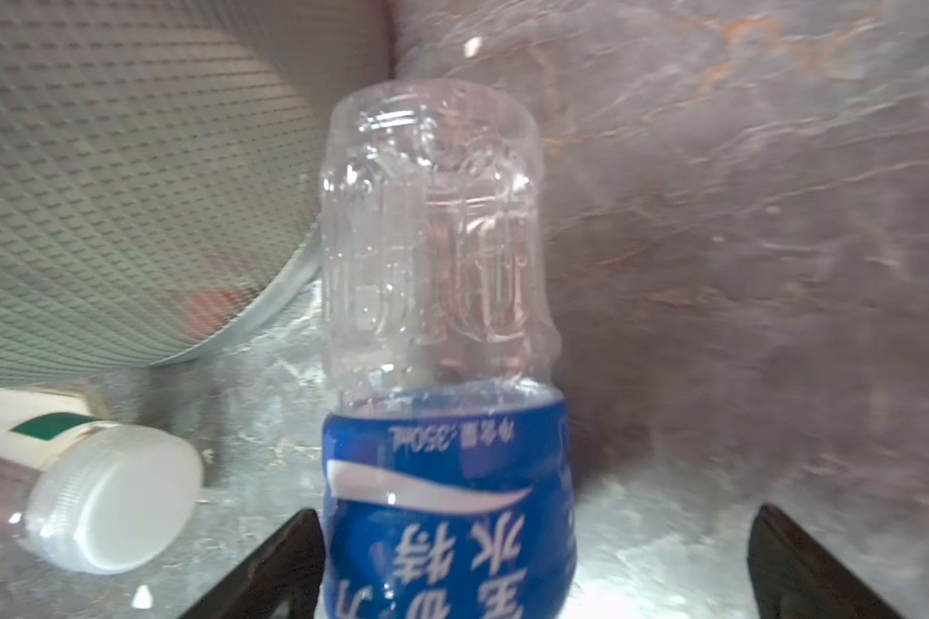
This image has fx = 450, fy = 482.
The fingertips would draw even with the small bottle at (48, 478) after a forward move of 3.8 cm.
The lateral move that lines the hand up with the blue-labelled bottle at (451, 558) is 1.4 cm to the left.
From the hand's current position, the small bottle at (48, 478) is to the left.
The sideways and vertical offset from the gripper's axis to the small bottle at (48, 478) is 14.7 cm to the left and 2.6 cm down.
